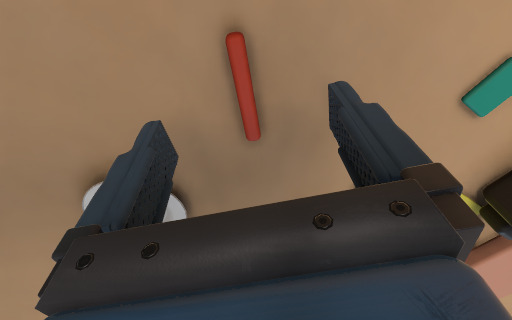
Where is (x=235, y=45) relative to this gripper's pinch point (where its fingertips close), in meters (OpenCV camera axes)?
(-0.007, -0.049, 0.007)

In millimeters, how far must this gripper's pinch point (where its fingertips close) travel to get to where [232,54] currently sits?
47

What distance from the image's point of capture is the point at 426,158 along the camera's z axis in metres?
0.083

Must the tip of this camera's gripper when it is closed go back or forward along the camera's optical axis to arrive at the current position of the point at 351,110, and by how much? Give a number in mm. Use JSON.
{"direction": "back", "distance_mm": 38}

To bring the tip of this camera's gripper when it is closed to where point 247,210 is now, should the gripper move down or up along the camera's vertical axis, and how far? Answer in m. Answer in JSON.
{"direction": "down", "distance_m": 0.035}

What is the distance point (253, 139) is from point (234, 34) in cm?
7.7

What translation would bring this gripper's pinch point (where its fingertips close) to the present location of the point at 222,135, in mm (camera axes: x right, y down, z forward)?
(-22, 1, 62)

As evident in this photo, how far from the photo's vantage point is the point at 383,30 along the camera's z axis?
170 millimetres

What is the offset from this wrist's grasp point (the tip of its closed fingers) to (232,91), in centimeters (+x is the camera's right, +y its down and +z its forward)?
(-1.2, -2.9, 3.8)

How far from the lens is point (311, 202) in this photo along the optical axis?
6.6 cm

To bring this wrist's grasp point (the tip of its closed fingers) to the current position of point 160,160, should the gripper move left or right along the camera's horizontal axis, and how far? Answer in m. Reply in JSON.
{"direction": "left", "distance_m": 0.046}

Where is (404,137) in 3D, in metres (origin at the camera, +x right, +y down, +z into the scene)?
(0.053, -0.008, 0.092)

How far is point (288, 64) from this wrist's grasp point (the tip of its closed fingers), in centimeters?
6.0

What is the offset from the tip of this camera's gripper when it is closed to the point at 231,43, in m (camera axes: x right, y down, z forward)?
(-0.010, -0.050, 0.007)

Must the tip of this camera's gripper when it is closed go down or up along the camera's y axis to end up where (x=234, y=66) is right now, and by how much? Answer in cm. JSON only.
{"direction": "up", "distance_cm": 3.9}

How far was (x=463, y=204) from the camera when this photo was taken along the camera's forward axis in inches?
2.69

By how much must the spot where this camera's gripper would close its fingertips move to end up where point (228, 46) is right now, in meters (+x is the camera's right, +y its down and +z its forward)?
(-0.012, -0.049, 0.008)

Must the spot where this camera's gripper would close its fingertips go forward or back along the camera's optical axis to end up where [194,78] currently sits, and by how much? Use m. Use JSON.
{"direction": "forward", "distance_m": 0.031}
